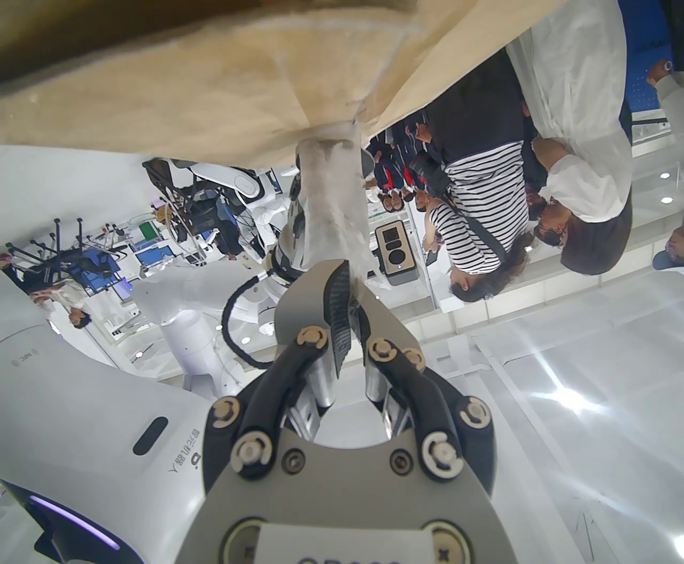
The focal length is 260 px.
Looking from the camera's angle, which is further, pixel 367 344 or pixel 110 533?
pixel 110 533

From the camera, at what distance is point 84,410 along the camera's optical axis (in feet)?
1.19

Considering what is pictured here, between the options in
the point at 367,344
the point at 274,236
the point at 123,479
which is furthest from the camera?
the point at 274,236

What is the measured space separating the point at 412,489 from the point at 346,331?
0.08m

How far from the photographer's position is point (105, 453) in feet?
1.12

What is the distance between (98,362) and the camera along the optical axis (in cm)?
43.4

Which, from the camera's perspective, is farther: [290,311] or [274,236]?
[274,236]

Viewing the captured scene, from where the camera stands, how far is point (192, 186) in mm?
2499

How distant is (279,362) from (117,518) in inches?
18.52

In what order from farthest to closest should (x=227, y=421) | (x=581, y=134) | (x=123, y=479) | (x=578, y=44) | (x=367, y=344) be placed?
(x=581, y=134)
(x=578, y=44)
(x=123, y=479)
(x=367, y=344)
(x=227, y=421)

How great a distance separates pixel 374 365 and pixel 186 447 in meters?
0.51

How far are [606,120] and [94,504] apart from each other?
1418 mm

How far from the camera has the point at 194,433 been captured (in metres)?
0.44

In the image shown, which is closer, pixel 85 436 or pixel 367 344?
pixel 367 344

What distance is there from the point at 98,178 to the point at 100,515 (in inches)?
112.49

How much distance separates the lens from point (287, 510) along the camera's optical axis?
0.167ft

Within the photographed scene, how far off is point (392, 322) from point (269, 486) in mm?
68

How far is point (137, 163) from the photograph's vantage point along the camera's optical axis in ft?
7.18

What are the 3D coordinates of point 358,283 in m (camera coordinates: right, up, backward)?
(0.006, -0.001, -0.128)

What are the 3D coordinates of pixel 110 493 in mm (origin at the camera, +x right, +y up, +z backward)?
(-327, -291, -316)

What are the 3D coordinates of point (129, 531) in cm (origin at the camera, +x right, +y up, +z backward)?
(-29.9, -34.0, -30.8)

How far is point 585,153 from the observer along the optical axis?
754mm

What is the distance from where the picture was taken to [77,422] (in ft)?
1.13
